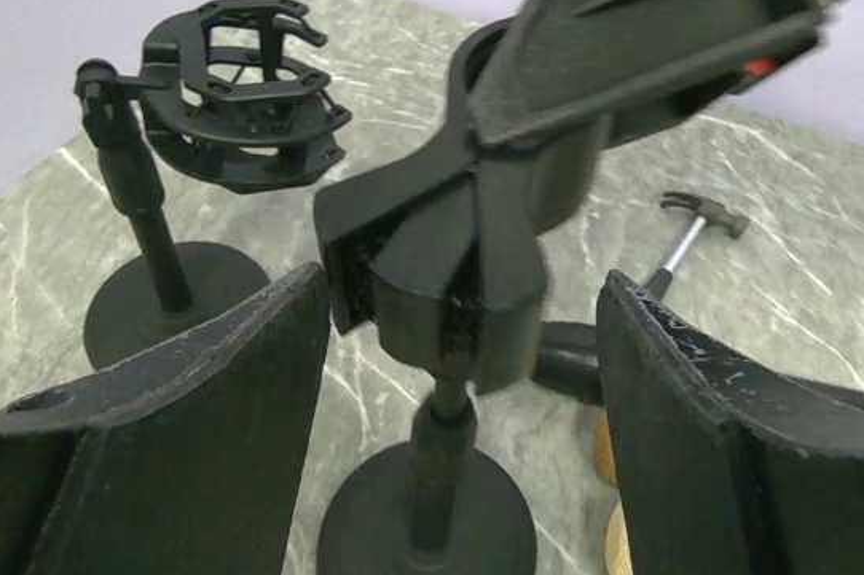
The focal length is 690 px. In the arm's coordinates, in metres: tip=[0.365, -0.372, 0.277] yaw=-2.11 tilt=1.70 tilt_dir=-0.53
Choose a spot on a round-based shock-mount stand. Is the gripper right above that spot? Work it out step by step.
Round-based shock-mount stand: pixel (426, 515)
Where the gripper would land: (464, 281)
Offset right in the image ≈ -0.011 m
Offset up in the image ≈ 0.030 m (as if seen from straight overhead; perspective puts the point's pixel below the landing spot)
Image right, in the arm's axes = (cos(yaw), sin(yaw)) = (cos(-2.11), sin(-2.11)) = (-0.513, -0.858)
Image up, in the arm's axes = (-sin(yaw), cos(yaw)) = (0.858, -0.513)
Move = offset right × image right + offset up × image up = -0.011 × (-0.513, -0.858) + 0.030 × (0.858, -0.513) = (0.031, -0.006) m
Target = tip + move = (0.365, -0.372) + (0.031, -0.006) = (0.396, -0.378) m
Length of the move = √(0.031² + (-0.006)²) = 0.032 m
Lined up (within 0.02 m)? 0.032 ≥ 0.02, so no
